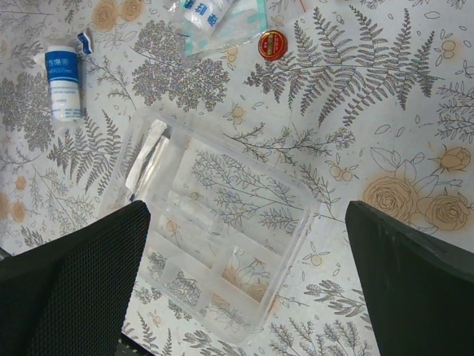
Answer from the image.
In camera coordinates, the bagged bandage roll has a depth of 309 mm.
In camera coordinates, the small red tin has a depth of 312 mm.
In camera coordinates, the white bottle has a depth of 395 mm.
